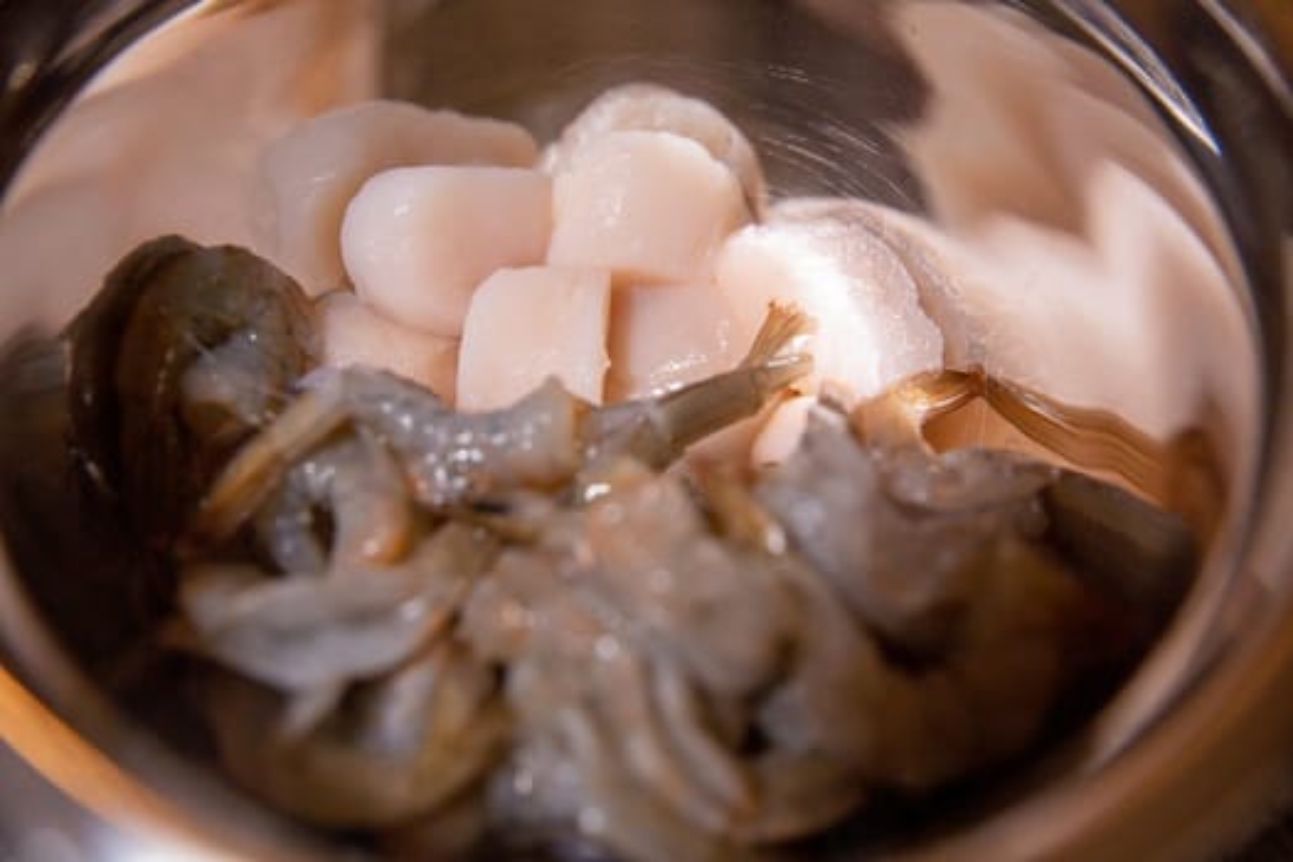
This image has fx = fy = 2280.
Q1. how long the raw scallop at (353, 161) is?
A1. 1.8 in

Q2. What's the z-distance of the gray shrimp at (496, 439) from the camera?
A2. 12.1 in

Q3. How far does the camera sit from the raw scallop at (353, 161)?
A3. 14.7 in

